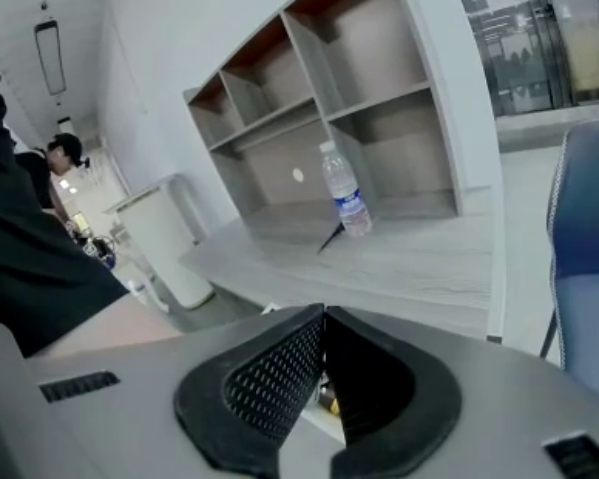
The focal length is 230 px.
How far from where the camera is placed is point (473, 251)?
0.332 m

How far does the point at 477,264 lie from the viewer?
1.008 feet

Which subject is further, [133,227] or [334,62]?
[133,227]

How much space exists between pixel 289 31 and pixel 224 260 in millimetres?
652

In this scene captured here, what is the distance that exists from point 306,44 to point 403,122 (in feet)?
0.989

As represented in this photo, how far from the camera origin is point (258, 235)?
78.5cm

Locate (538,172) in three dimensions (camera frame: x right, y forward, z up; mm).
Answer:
(2201, 1455, 514)

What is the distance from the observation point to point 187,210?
191.1 cm

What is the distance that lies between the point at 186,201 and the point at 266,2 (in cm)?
161.7

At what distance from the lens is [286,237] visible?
2.251 feet

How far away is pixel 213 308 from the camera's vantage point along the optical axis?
1.451 m

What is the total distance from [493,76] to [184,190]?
11.650 ft

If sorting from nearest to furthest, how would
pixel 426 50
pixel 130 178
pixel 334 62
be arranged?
1. pixel 426 50
2. pixel 334 62
3. pixel 130 178

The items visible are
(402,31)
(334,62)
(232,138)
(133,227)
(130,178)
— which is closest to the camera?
(402,31)

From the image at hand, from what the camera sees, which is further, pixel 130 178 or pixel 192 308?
pixel 130 178

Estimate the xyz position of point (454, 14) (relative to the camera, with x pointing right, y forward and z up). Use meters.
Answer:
(0.302, 0.263, 0.431)

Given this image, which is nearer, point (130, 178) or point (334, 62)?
point (334, 62)

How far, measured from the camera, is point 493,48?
5.121ft

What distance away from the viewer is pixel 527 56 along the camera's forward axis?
136.3 cm

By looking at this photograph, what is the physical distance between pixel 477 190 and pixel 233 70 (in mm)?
776

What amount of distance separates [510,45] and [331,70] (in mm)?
3007

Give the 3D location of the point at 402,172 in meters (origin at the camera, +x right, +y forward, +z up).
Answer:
(0.273, 0.562, 0.173)

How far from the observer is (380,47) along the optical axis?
15.42 inches
